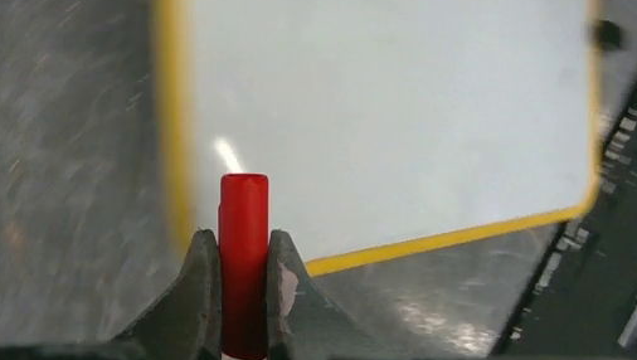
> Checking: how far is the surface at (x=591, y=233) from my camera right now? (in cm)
37.3
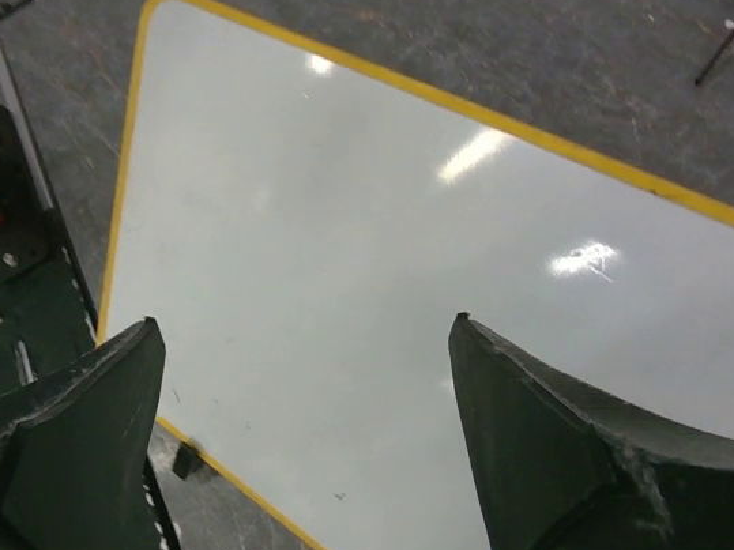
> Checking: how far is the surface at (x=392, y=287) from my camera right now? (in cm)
28.0
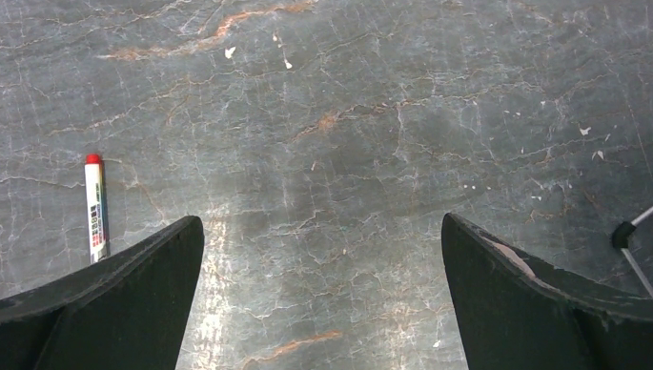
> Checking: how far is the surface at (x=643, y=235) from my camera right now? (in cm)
36.4
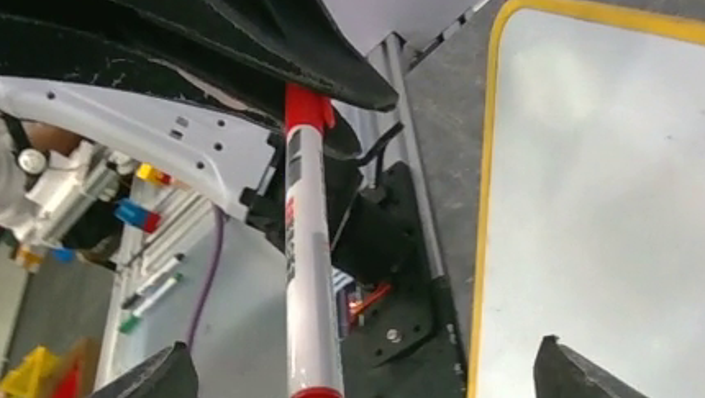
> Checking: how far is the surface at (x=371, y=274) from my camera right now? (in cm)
57.5
